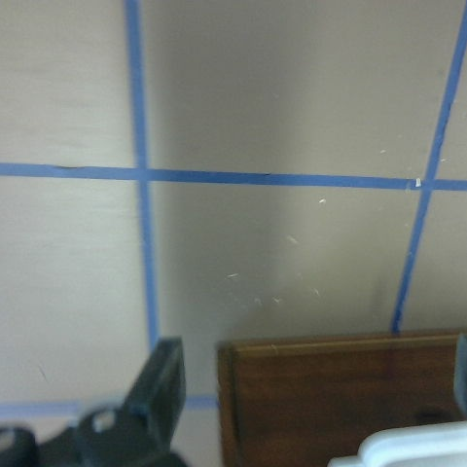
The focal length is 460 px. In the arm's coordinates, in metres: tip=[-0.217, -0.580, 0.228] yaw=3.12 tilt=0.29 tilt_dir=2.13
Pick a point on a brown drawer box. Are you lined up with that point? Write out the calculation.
Brown drawer box: pixel (358, 379)
Where the gripper would land: (259, 157)
Offset right in the picture ≈ 0.074 m
Offset up in the picture ≈ -0.190 m
Picture right, in the arm's axes = (cos(yaw), sin(yaw)) = (cos(3.12), sin(3.12)) = (-1.000, 0.022)
Picture up, in the arm's axes = (-sin(yaw), cos(yaw)) = (-0.022, -1.000)
Move = offset right · picture right + offset up · picture up = 0.074 · (-1.000, 0.022) + (-0.190) · (-0.022, -1.000) = (-0.070, 0.192) m
New position = tip + move = (-0.217, -0.580) + (-0.070, 0.192) = (-0.287, -0.388) m
Distance to move = √((-0.070)² + 0.192²) = 0.204 m
Lined up (within 0.02 m)? 0.204 ≥ 0.02, so no
